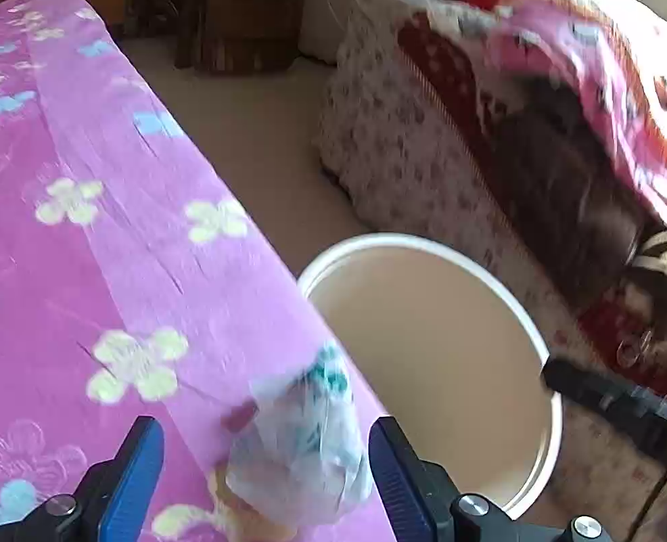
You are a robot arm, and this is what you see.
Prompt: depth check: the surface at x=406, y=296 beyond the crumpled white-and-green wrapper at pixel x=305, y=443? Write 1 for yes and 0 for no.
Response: 1

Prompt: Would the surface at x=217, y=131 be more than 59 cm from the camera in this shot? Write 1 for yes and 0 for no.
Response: 1

